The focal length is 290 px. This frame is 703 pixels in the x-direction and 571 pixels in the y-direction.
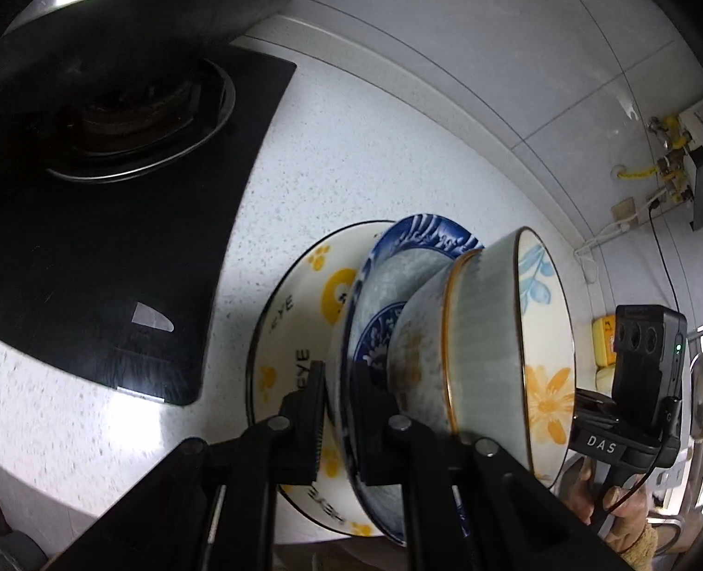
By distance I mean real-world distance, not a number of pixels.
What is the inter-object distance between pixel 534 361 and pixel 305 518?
0.185 metres

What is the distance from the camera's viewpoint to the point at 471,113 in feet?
1.329

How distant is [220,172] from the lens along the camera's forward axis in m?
0.188

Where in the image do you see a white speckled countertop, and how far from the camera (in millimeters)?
(345, 143), 275 millimeters

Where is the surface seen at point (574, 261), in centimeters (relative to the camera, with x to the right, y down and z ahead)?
(66.7, -7.6, 65.8)

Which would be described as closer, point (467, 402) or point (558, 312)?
point (467, 402)

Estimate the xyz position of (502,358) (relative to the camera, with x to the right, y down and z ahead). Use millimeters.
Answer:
(45, 21, 74)

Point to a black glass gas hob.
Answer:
(90,259)

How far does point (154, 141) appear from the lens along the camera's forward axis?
15.7 cm

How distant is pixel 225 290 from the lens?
170mm

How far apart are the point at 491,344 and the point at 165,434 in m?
0.169

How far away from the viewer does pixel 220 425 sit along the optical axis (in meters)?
0.142

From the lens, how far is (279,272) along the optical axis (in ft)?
0.639

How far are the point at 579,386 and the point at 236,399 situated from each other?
26.19 inches

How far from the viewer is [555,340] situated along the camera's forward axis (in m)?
0.144

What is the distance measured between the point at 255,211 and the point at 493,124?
1.535 ft

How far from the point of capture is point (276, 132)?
0.234 meters

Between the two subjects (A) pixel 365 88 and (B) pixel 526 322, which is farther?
(A) pixel 365 88

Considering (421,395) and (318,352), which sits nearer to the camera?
(421,395)
